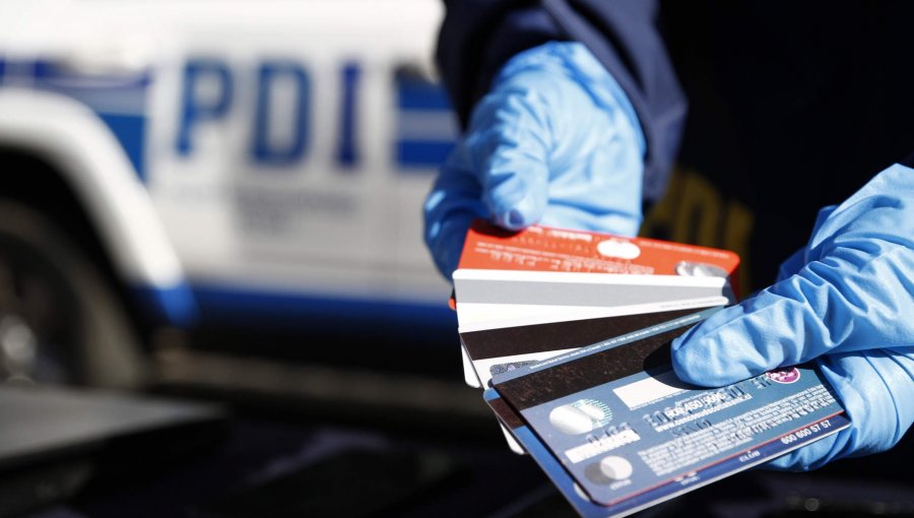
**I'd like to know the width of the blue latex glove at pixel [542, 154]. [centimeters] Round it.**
8 cm

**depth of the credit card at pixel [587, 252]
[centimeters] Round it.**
44 cm

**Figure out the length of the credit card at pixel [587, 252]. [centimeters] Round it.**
8 cm

